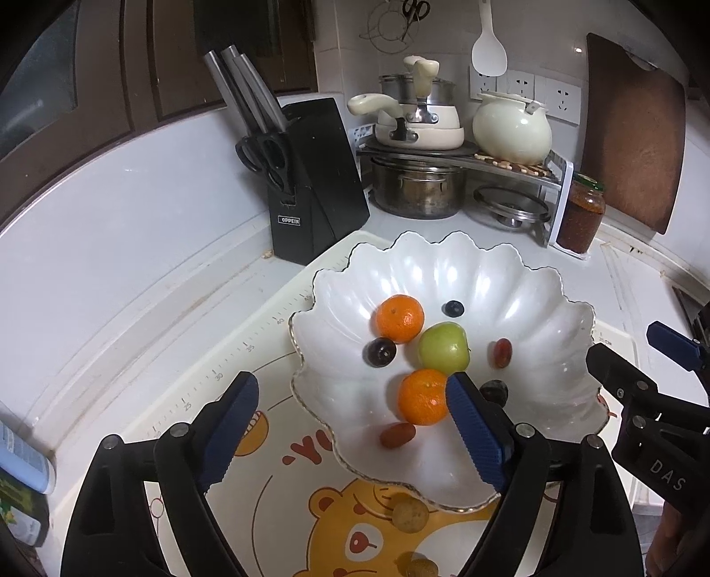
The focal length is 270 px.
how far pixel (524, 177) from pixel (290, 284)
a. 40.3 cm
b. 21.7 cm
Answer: a
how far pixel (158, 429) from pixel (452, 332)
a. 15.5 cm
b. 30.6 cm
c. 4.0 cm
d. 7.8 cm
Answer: b
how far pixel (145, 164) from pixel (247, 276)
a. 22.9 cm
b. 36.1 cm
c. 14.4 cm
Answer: a
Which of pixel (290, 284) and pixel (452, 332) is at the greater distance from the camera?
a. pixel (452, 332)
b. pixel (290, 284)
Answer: b
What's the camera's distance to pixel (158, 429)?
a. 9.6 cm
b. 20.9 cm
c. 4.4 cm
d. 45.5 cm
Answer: b
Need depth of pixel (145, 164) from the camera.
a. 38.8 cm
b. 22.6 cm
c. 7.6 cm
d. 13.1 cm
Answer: b
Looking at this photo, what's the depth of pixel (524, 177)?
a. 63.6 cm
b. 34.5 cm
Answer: b
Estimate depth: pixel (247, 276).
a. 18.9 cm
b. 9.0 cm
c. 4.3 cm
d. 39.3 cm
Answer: d
